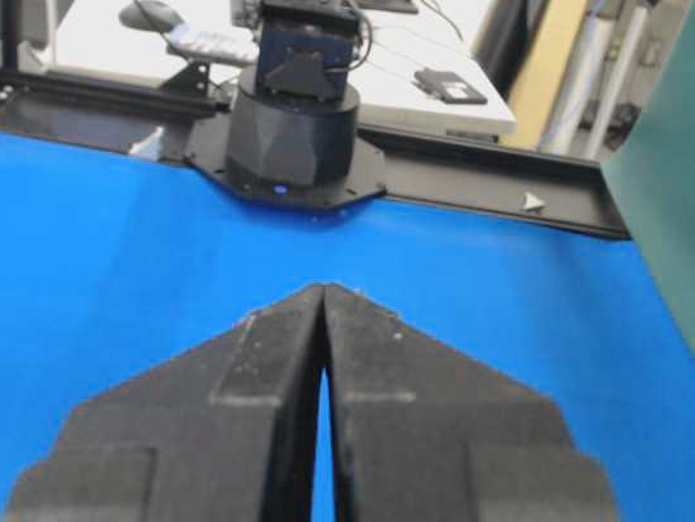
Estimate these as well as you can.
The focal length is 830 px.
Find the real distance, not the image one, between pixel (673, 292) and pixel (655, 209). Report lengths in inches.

I'd say 4.0 inches.

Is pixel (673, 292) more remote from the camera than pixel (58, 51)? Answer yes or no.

no

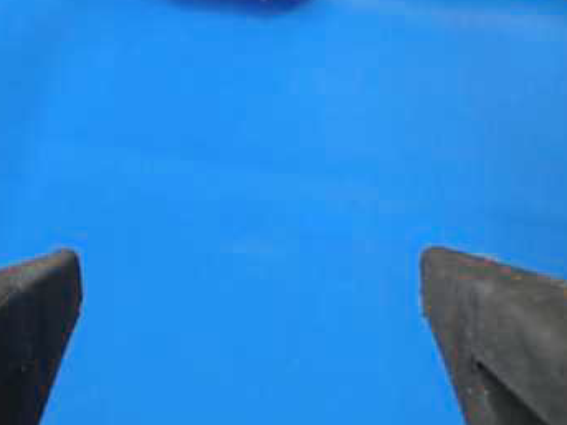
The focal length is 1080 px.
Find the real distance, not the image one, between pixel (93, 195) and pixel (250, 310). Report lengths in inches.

I'd say 4.2 inches.

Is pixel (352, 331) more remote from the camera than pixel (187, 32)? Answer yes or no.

no

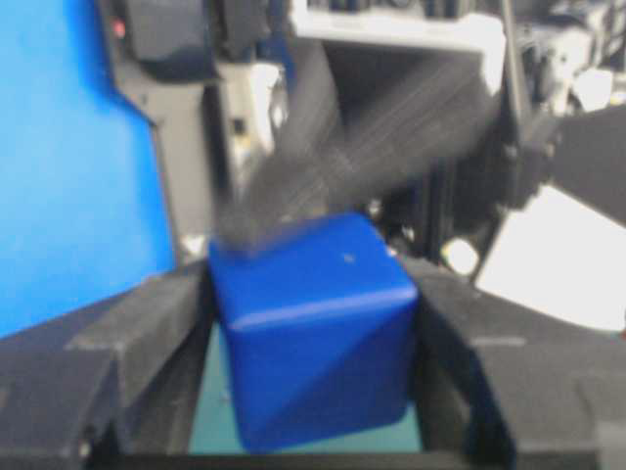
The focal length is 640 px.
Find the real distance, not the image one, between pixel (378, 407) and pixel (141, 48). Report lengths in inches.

I'd say 19.5 inches.

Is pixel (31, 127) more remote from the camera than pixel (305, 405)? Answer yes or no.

yes

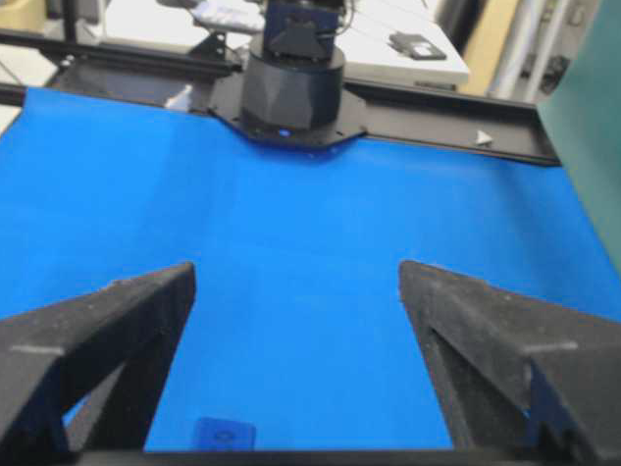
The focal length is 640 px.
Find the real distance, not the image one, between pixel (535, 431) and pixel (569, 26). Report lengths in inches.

I'd say 106.7 inches.

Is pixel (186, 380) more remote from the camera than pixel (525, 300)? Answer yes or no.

yes

